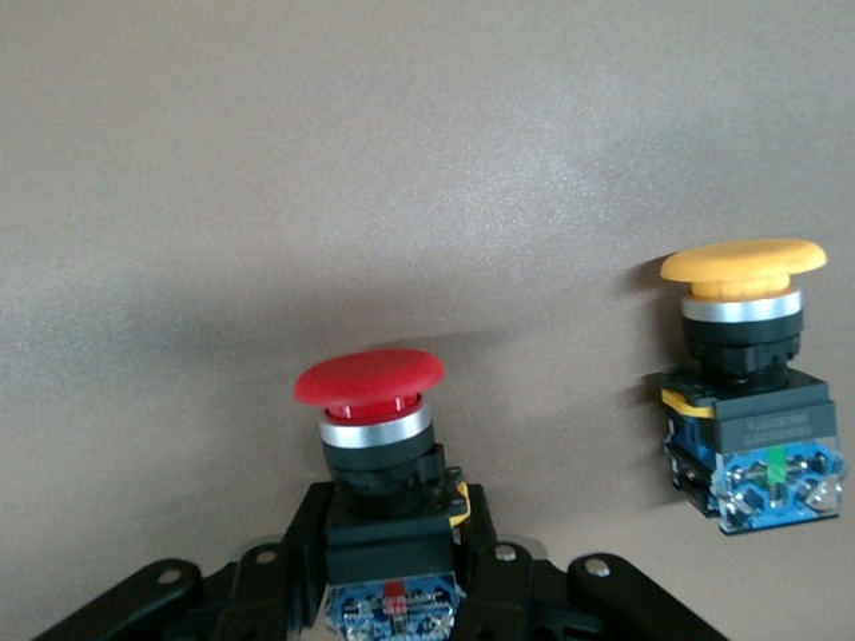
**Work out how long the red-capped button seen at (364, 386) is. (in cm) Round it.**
4 centimetres

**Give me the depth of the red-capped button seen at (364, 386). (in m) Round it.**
0.13 metres

